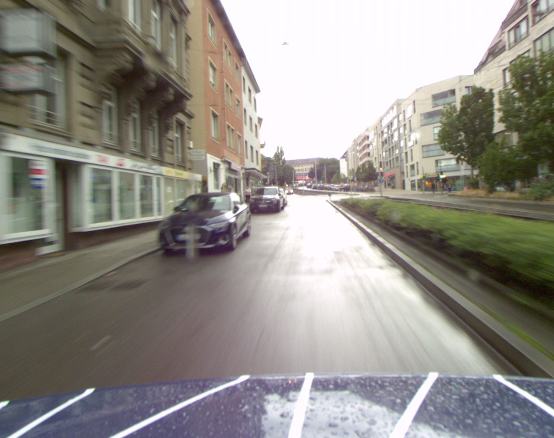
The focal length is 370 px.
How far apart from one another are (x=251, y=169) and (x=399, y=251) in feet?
86.6

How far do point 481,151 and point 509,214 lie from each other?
1820 cm

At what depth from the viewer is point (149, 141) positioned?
13769mm

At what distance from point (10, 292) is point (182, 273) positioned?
2.74 metres

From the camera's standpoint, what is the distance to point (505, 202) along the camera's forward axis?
27.1m

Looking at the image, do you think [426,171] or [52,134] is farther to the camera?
[426,171]

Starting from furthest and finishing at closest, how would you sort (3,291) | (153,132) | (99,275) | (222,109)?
(222,109), (153,132), (99,275), (3,291)

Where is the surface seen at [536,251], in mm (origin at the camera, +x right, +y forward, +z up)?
(2925, 3885, -363)

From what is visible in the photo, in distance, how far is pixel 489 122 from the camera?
3123 centimetres

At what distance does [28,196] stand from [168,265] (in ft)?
10.3

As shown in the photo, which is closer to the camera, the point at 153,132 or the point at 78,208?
the point at 78,208

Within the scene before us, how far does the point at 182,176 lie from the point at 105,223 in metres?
5.45

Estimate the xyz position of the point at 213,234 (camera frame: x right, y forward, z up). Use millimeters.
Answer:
(-1394, 8555, -330)

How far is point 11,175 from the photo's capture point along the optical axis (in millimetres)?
7642

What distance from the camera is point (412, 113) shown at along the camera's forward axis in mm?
66151

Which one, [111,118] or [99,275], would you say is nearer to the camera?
[99,275]

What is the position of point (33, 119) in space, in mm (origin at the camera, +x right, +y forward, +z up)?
(-5344, 8538, 2244)

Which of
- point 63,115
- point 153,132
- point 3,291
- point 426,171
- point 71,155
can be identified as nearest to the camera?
point 3,291

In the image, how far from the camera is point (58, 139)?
29.3 feet

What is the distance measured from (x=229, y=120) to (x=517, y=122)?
67.2ft

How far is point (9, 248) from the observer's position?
7.17 metres

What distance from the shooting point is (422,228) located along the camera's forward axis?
6.86m

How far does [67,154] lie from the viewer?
8545 mm
